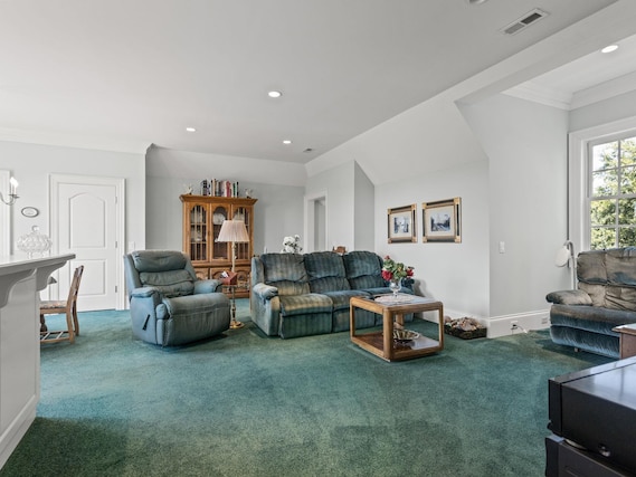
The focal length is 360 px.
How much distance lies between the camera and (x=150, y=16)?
243cm

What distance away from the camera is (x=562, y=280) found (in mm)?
4573

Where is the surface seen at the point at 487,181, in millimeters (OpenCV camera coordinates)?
(1935, -649, 4044)

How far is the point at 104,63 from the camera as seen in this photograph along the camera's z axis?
121 inches

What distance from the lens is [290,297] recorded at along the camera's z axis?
4.19 m

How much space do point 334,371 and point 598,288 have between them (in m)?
2.97

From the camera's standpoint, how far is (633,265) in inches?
138

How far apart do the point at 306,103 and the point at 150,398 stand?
10.6ft

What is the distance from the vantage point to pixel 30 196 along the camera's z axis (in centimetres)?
516

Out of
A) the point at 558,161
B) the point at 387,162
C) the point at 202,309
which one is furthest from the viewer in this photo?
the point at 387,162

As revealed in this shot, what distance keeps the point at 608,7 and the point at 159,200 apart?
21.2 feet

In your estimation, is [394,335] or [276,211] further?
[276,211]

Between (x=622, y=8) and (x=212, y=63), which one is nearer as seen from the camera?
(x=622, y=8)

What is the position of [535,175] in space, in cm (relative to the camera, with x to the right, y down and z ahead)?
(267, -77, 435)

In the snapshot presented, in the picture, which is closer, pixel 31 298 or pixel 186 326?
pixel 31 298

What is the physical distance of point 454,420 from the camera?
216 centimetres

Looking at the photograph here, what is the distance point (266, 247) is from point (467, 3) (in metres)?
5.81

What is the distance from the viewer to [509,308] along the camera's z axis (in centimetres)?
416

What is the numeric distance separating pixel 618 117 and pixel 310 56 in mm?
3702

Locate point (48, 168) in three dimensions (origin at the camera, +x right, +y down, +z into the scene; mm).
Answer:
(-3948, -1032, 5254)

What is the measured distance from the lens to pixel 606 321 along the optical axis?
3.15 meters

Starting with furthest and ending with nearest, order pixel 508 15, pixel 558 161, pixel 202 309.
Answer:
pixel 558 161
pixel 202 309
pixel 508 15

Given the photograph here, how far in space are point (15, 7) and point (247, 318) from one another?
384 centimetres
